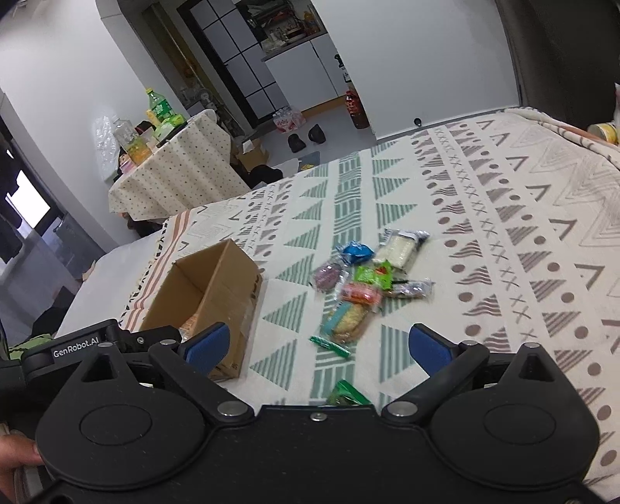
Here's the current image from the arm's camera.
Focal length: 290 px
Roughly how far is pixel (512, 127) from pixel (230, 280) in the actual scene in m? 0.596
Roughly how far is pixel (115, 171) from pixel (493, 95) in the actual scene in m? 2.344
Roughly how far is pixel (336, 15) from pixel (434, 276) in the actual scene in m? 1.397
Compare the depth of pixel (493, 95) and pixel (230, 280). Which is farther? pixel (493, 95)
For this image, determine the depth of pixel (336, 15). (in m) 1.058
Find out if pixel (434, 276) is farther than 0.26m from the camera yep
From the camera's viewpoint, is pixel (115, 171) closer in than pixel (512, 127)? nope
